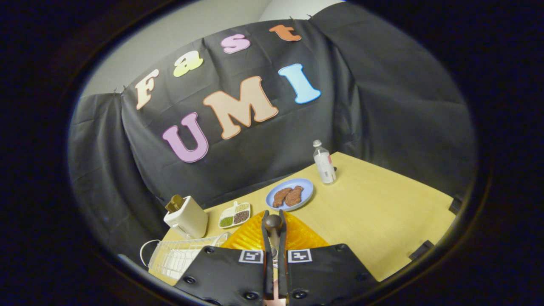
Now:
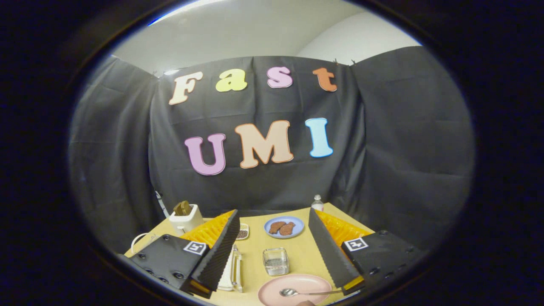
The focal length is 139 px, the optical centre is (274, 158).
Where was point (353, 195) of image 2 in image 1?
[363, 138]
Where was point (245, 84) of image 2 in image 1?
[201, 60]
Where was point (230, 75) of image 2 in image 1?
[184, 59]
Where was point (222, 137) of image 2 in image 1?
[195, 116]
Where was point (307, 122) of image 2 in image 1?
[280, 72]
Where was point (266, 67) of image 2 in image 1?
[218, 40]
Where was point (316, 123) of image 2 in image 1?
[291, 70]
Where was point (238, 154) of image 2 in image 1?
[216, 127]
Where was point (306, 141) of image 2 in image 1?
[287, 90]
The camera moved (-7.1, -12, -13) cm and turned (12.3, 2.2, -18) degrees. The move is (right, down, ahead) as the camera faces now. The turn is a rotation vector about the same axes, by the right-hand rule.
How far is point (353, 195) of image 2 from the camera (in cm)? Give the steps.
Same point in image 1: (363, 138)
Lens distortion: too large to triangulate
Estimated depth ~ 96.9 cm
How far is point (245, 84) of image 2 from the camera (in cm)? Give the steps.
Same point in image 1: (201, 60)
Lens distortion: too large to triangulate
Estimated depth ~ 90.7 cm
